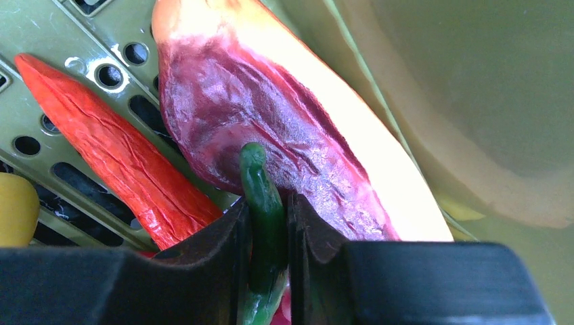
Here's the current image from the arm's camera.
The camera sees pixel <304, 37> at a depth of 15 centimeters.
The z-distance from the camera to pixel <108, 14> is 13 centimeters.
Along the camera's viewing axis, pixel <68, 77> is 12 centimeters out.
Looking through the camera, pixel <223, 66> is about 12 centimeters away.
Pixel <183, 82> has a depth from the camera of 12 centimeters.
